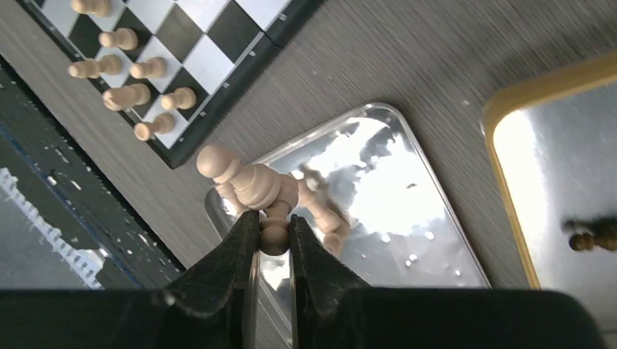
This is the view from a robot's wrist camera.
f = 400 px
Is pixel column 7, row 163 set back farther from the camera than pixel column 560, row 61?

Yes

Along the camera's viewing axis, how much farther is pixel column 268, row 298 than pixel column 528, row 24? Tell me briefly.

Roughly 12.5 cm farther from the camera.

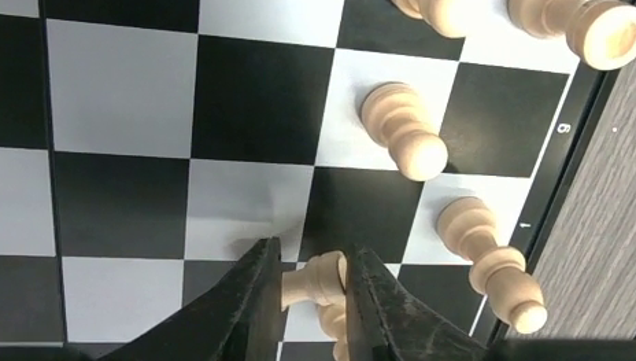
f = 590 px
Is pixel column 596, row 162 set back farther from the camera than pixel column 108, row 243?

Yes

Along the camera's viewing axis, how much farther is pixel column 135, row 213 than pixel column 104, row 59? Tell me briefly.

Roughly 2.2 cm farther from the camera.

